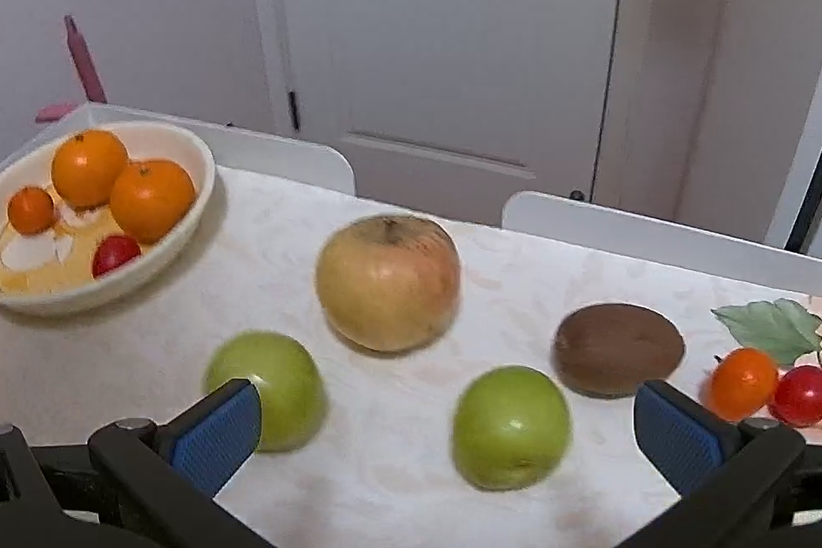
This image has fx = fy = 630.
Answer right or left: where is the yellow apple relative to the kiwi in the photo?
left
If the red cherry tomato seen at x=117, y=254 were picked up and set down at the kiwi, which way would it have moved across the image: left or right?
right
Toward which side of the image, left or right, must the cream bowl seen at x=184, y=236 move to be horizontally centred?
right
Is the kiwi slimmer than 73mm? Answer yes or no.
yes
